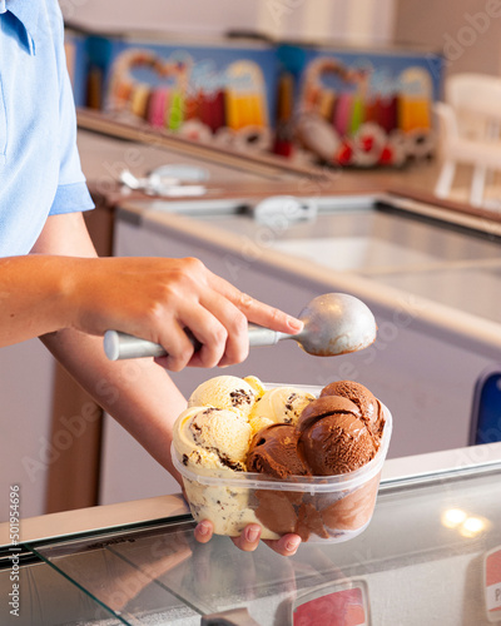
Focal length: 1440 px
The estimated distance from the chocolate ice cream scoop at (337, 445) to the vanilla ice cream scoop at (212, 438) is 9.2 cm.
The picture puts the vanilla ice cream scoop at (212, 438) at a depth of 103.5 cm.
From the viewpoint of this photo, the chocolate ice cream scoop at (337, 445) is 101.2 cm away.
Given pixel (63, 114) and the plastic container at (287, 498), the farther one from the lens is pixel (63, 114).
The picture puts the ice cream scoop at (315, 338) at a depth of 103.2 cm.
From the plastic container at (287, 498) to the ice cream scoop at (315, 338) it is 11.6 cm.
The camera sees pixel (3, 95) at a depth of 120.3 cm.
In the comparison between pixel (217, 500) and pixel (21, 145), the closer to the camera is pixel (217, 500).
